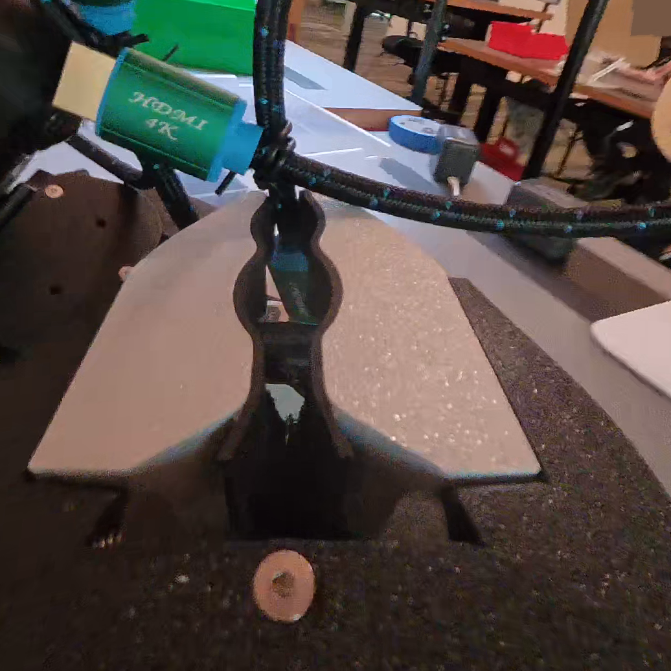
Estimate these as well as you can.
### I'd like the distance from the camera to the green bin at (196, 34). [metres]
About 0.708 m.

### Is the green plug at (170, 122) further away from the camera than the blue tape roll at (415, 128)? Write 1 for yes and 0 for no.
0

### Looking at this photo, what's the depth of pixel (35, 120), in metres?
About 0.100 m.

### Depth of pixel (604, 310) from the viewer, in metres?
About 0.499 m.

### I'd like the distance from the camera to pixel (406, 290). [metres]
About 0.094 m.

